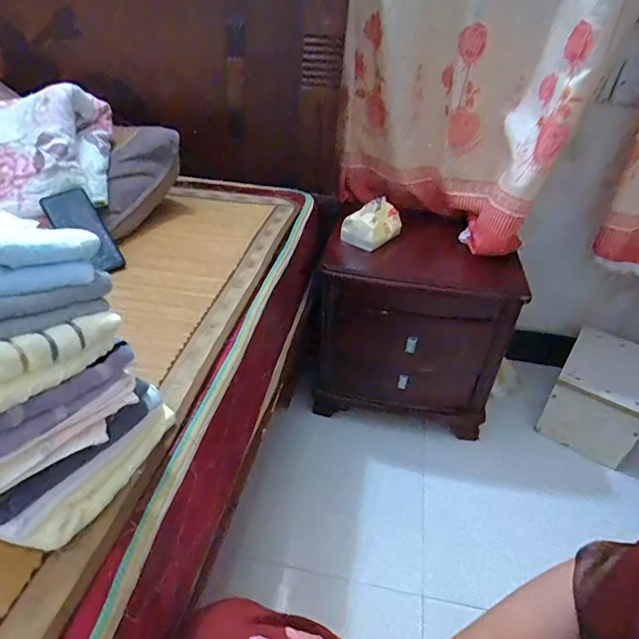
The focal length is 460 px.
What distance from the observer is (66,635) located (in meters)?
0.370

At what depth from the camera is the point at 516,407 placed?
1.305 metres

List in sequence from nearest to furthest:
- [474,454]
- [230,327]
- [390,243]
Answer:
[230,327]
[390,243]
[474,454]

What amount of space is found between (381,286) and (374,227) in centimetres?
14.3

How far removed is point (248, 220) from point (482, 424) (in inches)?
33.55

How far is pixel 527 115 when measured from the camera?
3.318 feet

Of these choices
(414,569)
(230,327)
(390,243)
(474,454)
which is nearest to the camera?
(230,327)

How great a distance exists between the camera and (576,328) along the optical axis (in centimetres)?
138.1

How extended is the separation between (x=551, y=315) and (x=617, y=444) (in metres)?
0.390

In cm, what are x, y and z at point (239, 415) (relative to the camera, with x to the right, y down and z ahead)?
(-13.6, 16.3, 77.3)

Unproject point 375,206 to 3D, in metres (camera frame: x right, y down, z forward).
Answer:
(0.132, -0.268, 1.095)

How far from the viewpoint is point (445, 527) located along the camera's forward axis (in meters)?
1.070

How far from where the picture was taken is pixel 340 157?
1225mm

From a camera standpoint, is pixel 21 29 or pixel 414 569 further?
pixel 21 29

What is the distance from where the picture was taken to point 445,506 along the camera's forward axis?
1109 millimetres

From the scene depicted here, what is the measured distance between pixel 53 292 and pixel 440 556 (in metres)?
0.975

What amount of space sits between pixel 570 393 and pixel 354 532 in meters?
0.673

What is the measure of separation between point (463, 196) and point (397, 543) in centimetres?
83.8

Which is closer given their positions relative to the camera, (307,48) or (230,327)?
(230,327)

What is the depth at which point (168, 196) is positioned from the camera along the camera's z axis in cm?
110.6

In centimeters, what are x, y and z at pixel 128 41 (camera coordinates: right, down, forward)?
(-49.6, -72.0, 119.9)

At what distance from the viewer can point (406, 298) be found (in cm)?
104.4
